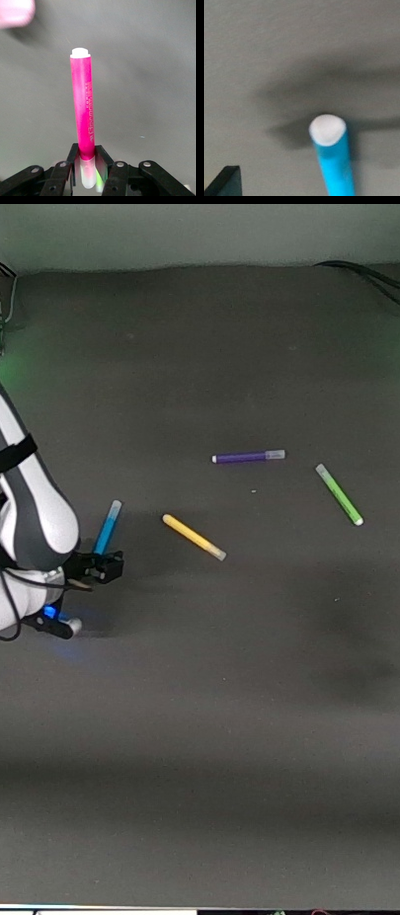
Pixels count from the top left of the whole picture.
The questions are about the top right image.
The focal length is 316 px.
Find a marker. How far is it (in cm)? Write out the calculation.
Position in the image: (336, 173)
Edges: (323, 178), (352, 170)
Span in the image = √((352 - 323)² + (178 - 170)²) = 30 px
Physical span ≈ 1.5 cm
Distance from the camera = focal length × physical span / span in the image = 316 × 1.5 / 30 = 15.8 cm
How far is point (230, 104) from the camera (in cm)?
14.3
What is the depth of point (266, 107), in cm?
14.1
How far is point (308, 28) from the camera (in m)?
0.106
